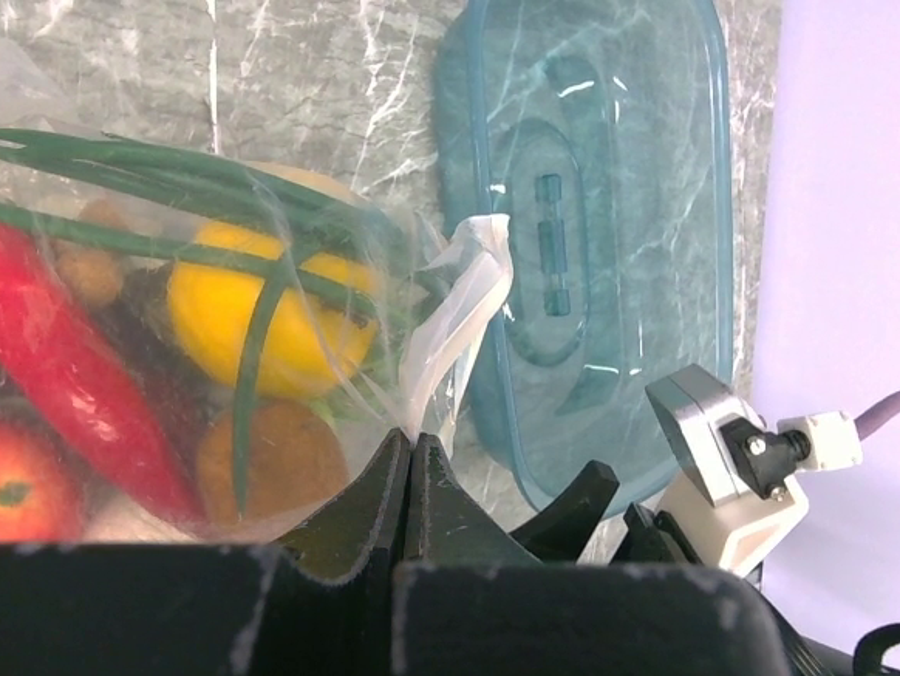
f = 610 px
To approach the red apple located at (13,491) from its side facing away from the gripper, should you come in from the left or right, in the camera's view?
left
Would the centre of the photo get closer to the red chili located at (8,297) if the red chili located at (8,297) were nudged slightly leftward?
no
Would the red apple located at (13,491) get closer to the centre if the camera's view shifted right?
no
